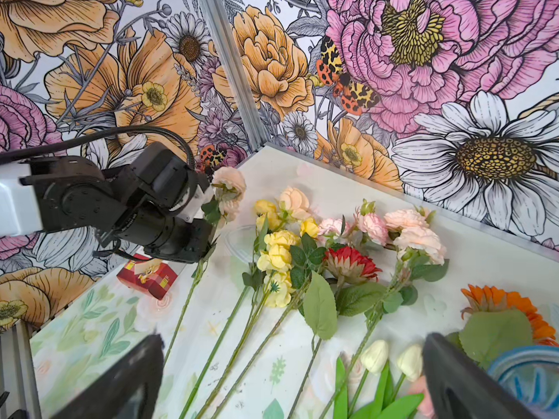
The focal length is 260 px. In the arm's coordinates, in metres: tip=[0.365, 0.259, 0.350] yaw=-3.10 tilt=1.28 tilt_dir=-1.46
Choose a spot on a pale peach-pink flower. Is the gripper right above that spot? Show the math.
Pale peach-pink flower: at (228, 188)
Where the gripper would land: below the picture
Offset right in the picture ≈ -0.180 m
Offset up in the picture ≈ 0.343 m
Picture right, in the arm's axes = (cos(yaw), sin(yaw)) = (cos(-3.10), sin(-3.10)) = (-0.999, -0.042)
Picture up, in the arm's axes = (-sin(yaw), cos(yaw)) = (0.042, -0.999)
Move = offset right × picture right + offset up × picture up = -0.180 × (-0.999, -0.042) + 0.343 × (0.042, -0.999) = (0.194, -0.335) m
Target = tip + move = (0.365, 0.259) + (0.194, -0.335) = (0.559, -0.076) m
Distance to move = √(0.194² + (-0.335)²) = 0.387 m
Lined up (within 0.02 m)? 0.387 ≥ 0.02, so no
